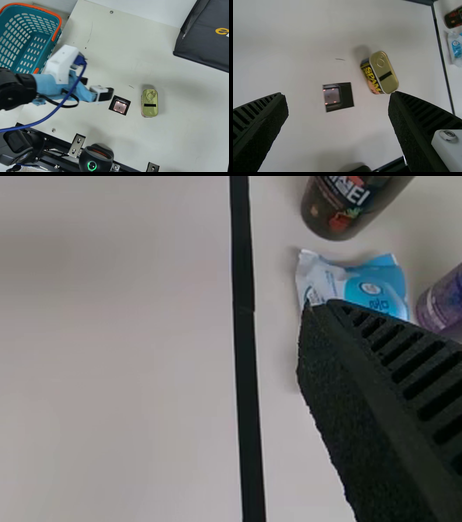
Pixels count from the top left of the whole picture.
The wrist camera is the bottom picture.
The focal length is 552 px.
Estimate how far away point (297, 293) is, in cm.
48.5
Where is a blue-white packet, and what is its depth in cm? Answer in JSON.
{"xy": [354, 284], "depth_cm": 43.0}
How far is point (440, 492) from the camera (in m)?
0.065
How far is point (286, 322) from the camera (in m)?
0.473
